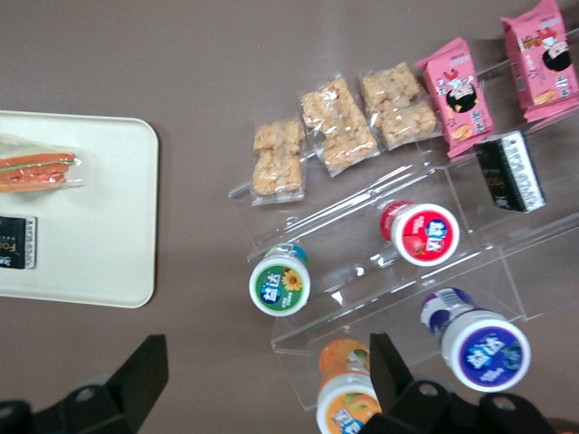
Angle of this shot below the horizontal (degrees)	83
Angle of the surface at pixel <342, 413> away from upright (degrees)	88
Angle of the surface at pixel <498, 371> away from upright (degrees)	89
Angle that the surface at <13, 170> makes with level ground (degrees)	74
